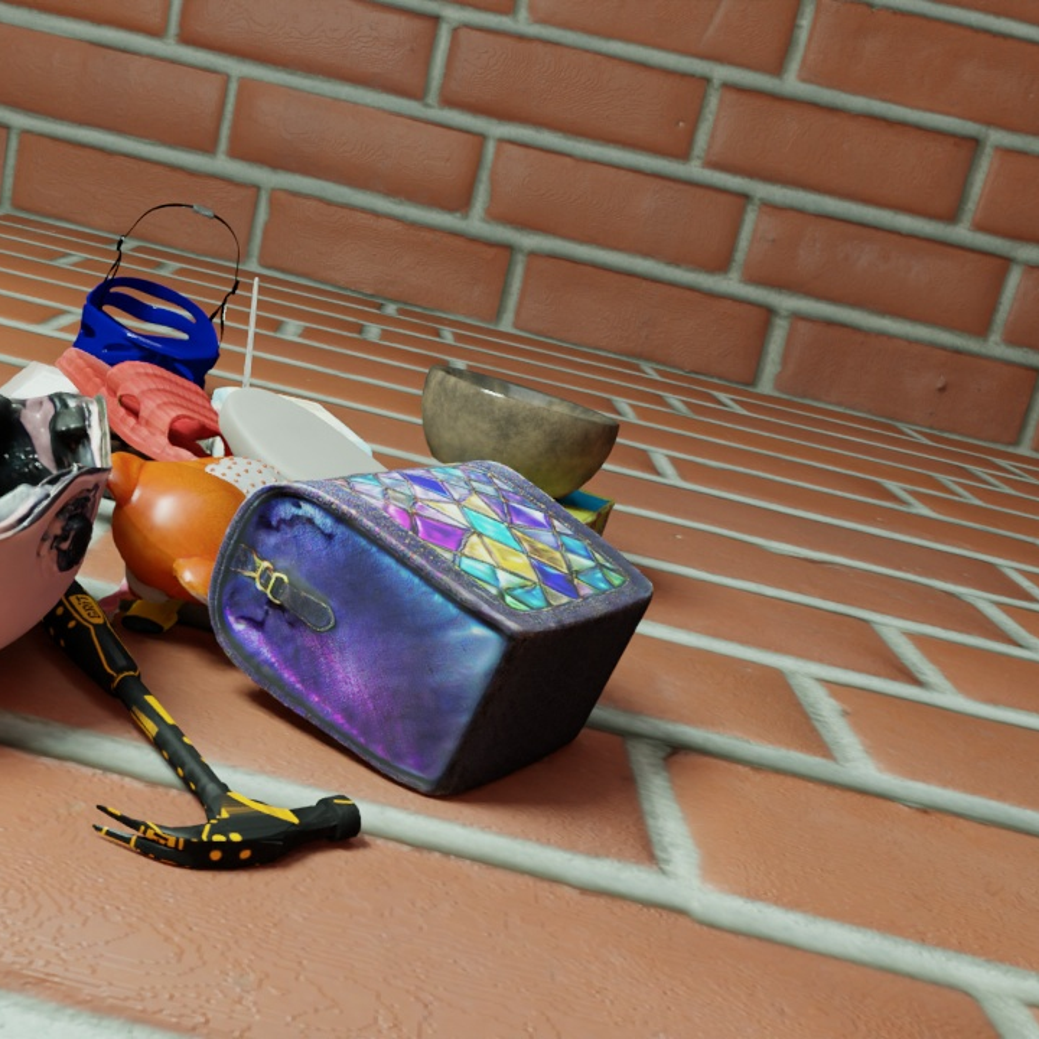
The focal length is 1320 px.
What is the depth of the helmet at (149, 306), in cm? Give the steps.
Edge pixels: (193, 204), (145, 363)
True size: about 17.3 cm
Size in the image = sqrt((193 - 145)^2 + (363 - 204)^2) = 166 px
Depth = focal length * true size / size in the image = 1320 * 17.3 / 166 = 137.6 cm
